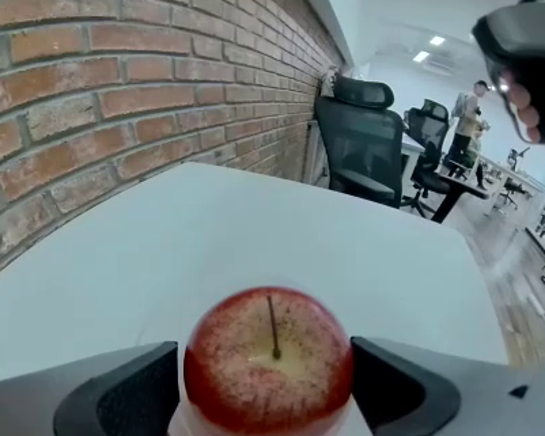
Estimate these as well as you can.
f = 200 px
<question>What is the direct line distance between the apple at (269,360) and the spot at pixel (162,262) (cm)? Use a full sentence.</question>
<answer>The straight-line distance between the apple at (269,360) and the spot at pixel (162,262) is 17.2 cm.</answer>
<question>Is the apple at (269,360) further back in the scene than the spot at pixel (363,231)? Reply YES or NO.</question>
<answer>NO</answer>
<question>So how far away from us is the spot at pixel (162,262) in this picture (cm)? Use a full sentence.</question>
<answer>In camera coordinates, the spot at pixel (162,262) has a depth of 19.7 cm.</answer>
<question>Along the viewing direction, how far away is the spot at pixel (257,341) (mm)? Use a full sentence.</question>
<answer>From where the picture was taken, the spot at pixel (257,341) is about 76 mm away.</answer>
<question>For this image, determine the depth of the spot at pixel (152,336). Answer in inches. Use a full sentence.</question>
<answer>The camera sees the spot at pixel (152,336) at a depth of 5.1 in.</answer>
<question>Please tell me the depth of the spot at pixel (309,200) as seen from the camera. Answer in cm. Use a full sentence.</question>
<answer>In camera coordinates, the spot at pixel (309,200) has a depth of 32.9 cm.</answer>
